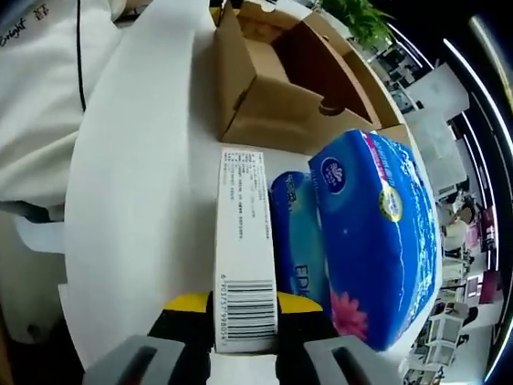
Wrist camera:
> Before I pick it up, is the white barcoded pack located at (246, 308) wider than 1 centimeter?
yes
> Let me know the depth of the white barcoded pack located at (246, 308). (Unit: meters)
0.080 meters
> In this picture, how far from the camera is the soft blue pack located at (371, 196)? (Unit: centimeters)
8.5 centimeters
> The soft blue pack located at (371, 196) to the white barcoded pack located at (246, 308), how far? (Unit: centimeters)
8.6 centimeters
